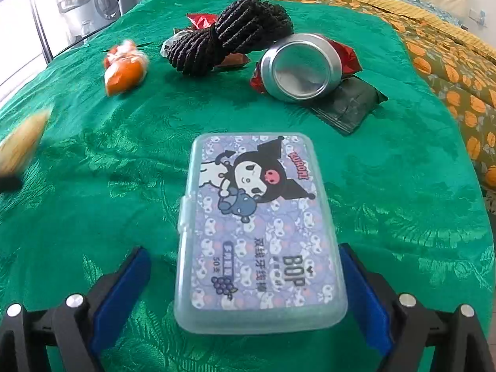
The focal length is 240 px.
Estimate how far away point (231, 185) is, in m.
0.10
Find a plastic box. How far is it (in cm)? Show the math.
Pixel: (260, 234)
Endpoints: (179, 233), (335, 233)
Apparent size = 335 - 179 = 156 px
True size ~ 5.7 cm
Distance from the camera = focal length * true size / apparent size = 240 * 5.7 / 156 = 8.8 cm
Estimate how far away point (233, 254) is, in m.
0.08
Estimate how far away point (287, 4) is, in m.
0.47
